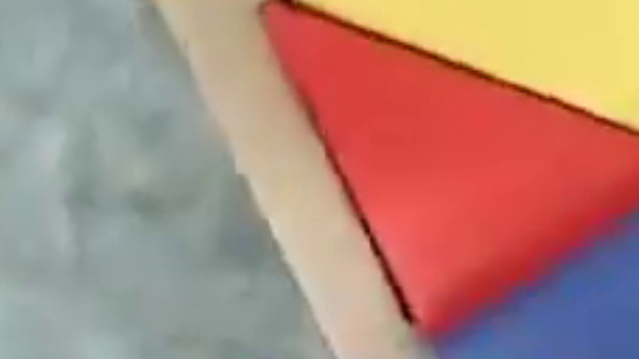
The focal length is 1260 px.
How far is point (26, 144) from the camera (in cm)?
15.7
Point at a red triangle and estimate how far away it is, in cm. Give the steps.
Pixel: (480, 180)
Endpoints: (404, 295), (485, 80)
Size in pixels = √((485 - 404)² + (295 - 80)²) = 230 px
Actual size ≈ 2.9 cm
Distance from the camera = focal length · actual size / size in pixels = 1260 · 2.9 / 230 = 15.9 cm
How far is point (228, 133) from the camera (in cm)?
15.4
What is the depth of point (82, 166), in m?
0.158
